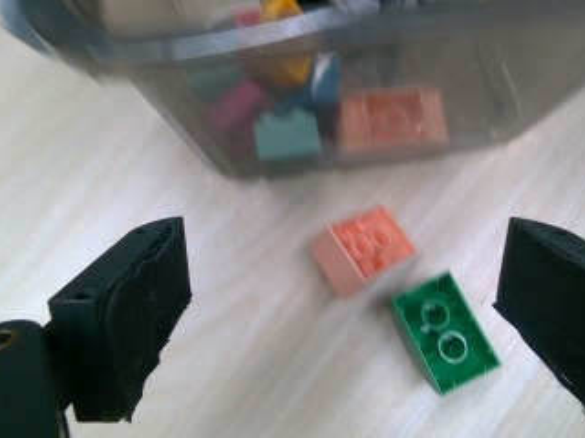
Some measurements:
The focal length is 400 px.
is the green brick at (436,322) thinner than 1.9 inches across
yep

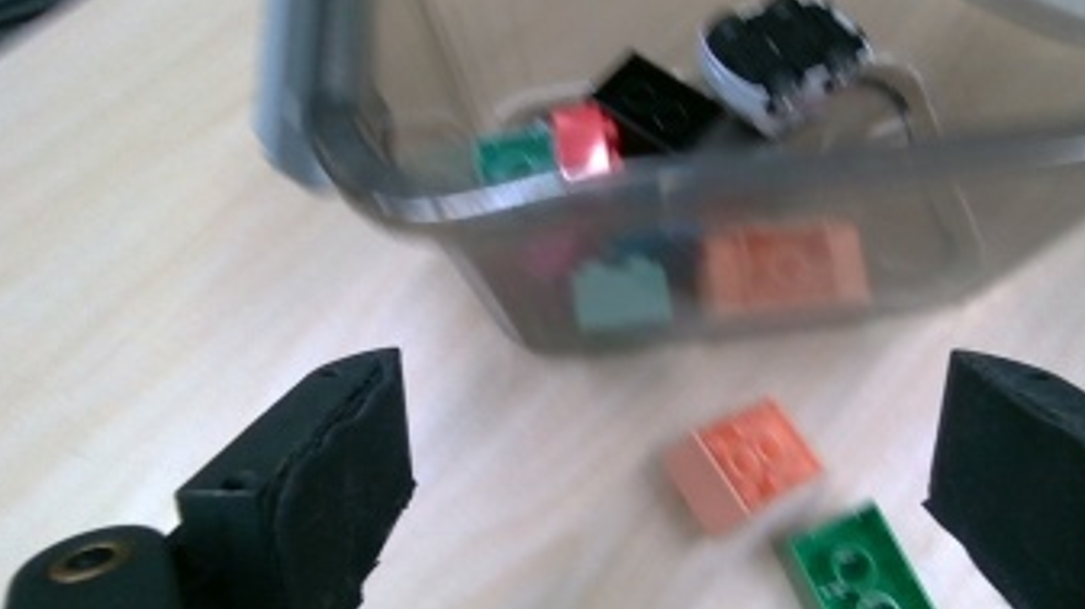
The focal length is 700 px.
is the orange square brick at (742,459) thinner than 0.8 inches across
nope

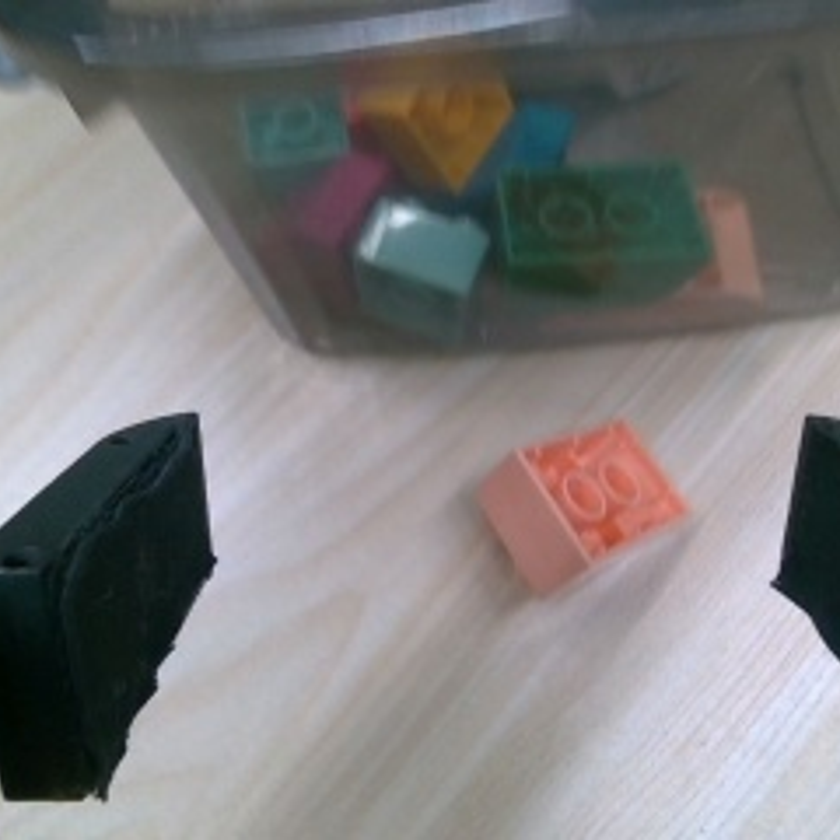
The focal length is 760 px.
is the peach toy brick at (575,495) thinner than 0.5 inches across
nope

